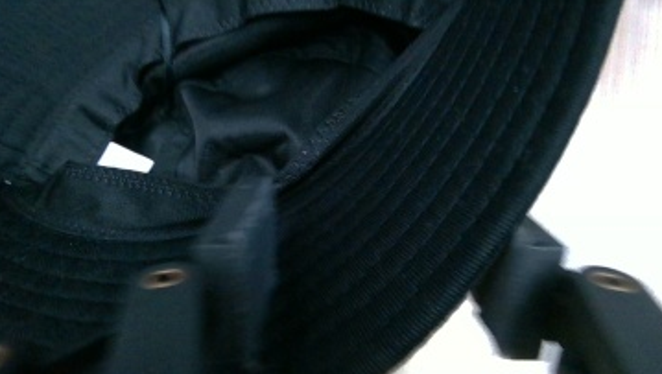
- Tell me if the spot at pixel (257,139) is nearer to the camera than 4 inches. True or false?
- False.
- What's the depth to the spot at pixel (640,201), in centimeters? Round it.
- I'd estimate 18 centimeters.
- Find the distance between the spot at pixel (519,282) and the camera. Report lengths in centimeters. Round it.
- Close to 8 centimeters.
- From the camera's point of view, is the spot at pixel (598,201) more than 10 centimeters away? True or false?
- True.
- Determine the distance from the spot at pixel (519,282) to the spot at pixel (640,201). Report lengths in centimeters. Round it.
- Close to 15 centimeters.
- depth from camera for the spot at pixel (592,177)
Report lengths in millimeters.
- About 185 millimeters from the camera.
